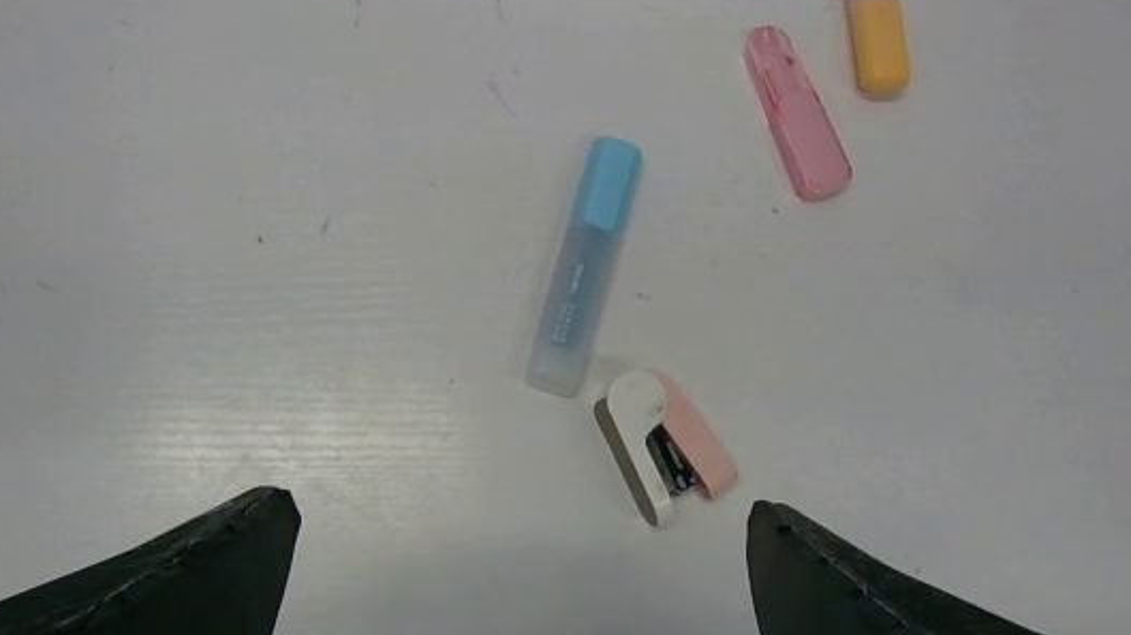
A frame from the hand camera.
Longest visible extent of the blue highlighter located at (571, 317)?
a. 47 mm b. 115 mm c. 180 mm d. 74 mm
b.
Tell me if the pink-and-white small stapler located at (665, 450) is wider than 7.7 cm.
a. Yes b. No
b.
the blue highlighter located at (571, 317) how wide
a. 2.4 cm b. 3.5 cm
a.
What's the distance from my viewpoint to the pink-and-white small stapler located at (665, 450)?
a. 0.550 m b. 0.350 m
b.
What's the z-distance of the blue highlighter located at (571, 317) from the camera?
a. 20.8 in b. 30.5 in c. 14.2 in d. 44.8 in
c.
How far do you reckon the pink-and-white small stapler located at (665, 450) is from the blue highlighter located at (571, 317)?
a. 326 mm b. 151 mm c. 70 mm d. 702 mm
c.
